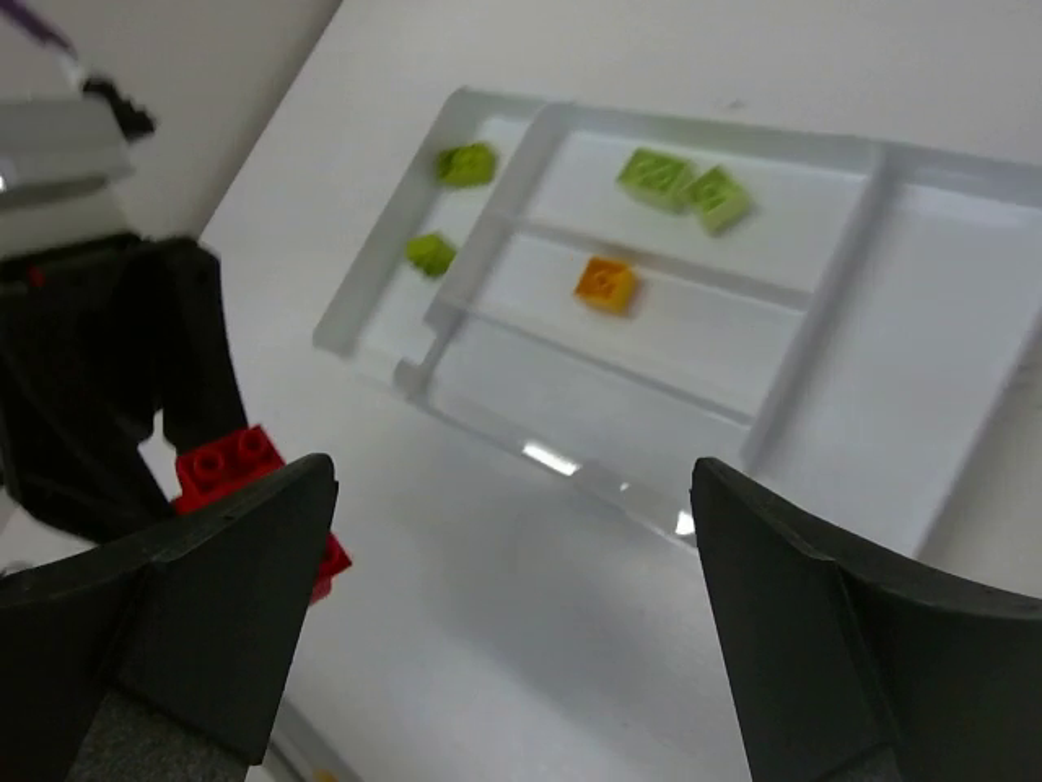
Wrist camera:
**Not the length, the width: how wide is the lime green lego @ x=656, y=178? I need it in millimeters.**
About 37 millimetres.

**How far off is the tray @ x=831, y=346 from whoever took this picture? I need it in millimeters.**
About 379 millimetres.

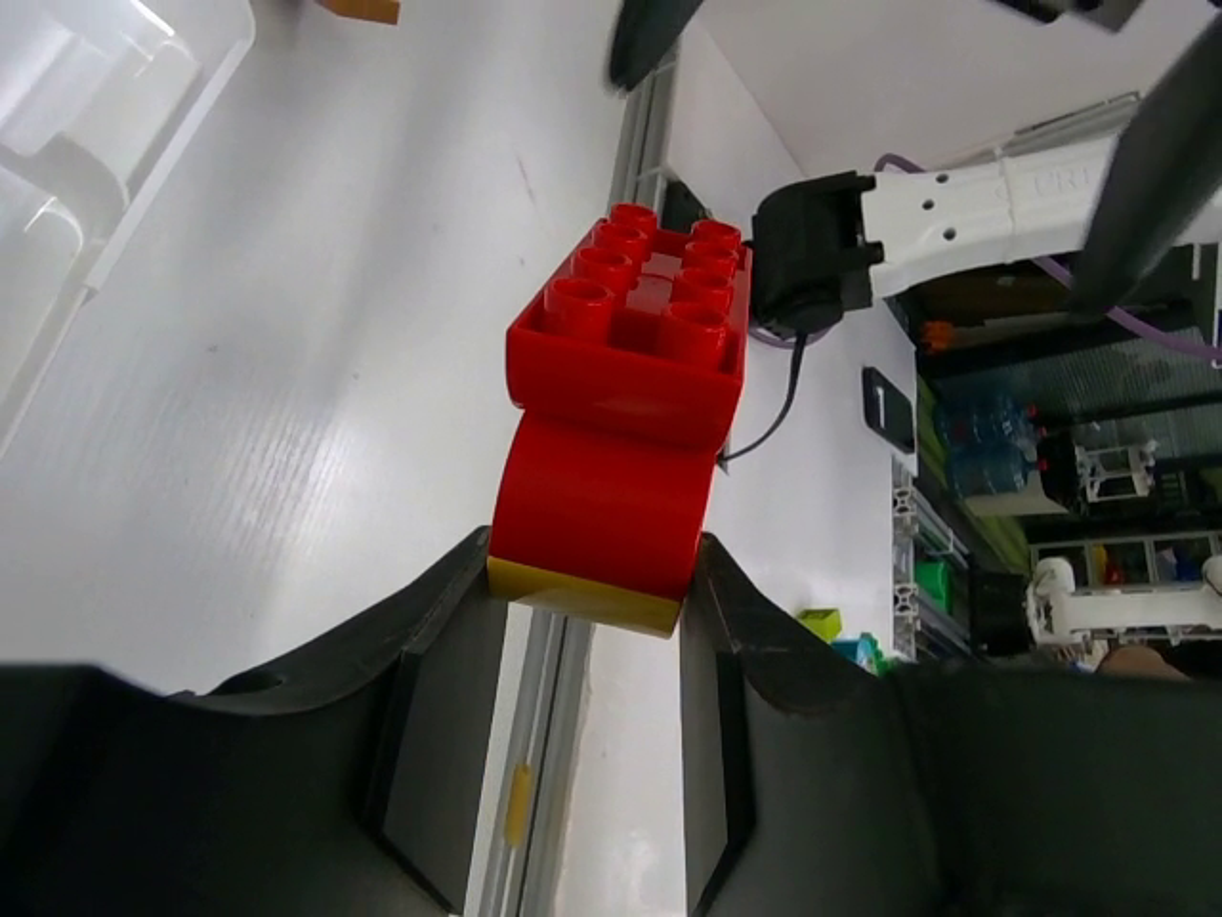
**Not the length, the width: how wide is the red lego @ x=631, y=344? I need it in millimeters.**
About 33 millimetres.

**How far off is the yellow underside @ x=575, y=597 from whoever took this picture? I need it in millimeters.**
About 122 millimetres.

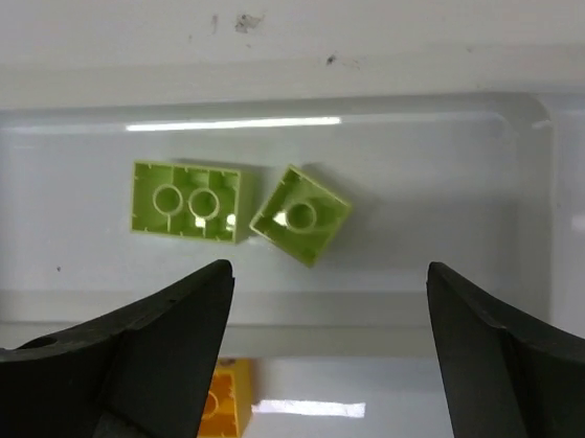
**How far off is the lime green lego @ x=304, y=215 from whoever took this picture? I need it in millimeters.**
About 171 millimetres.

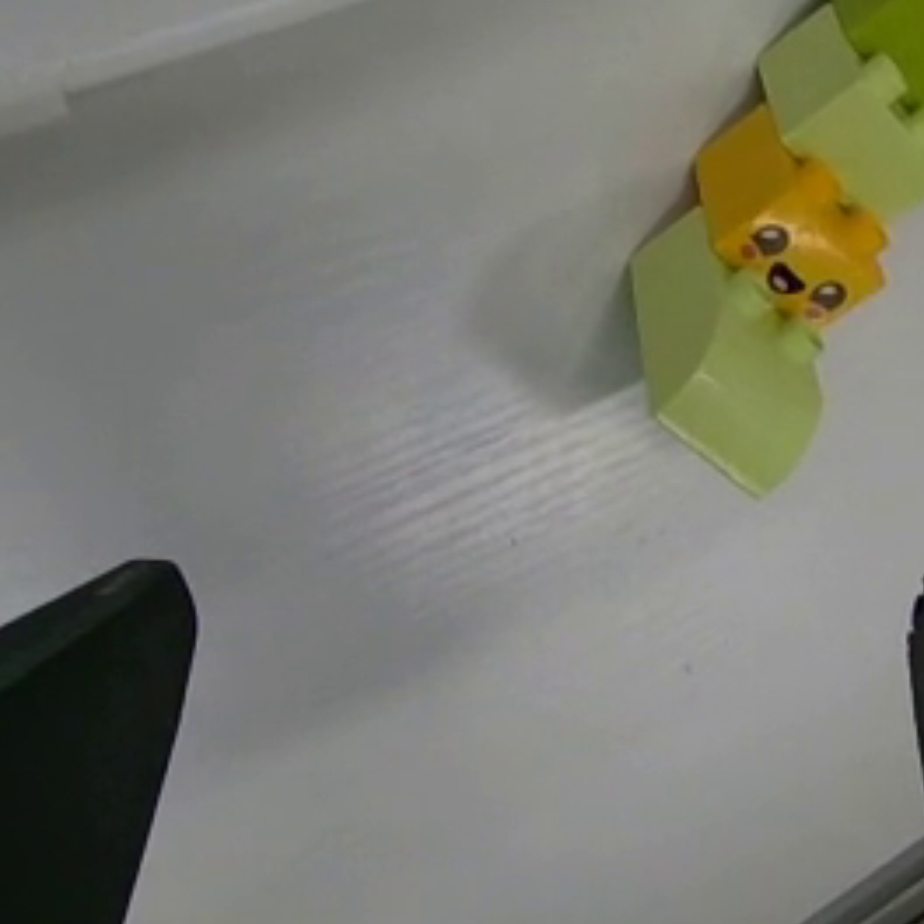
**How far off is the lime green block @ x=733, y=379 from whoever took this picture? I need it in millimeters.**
About 249 millimetres.

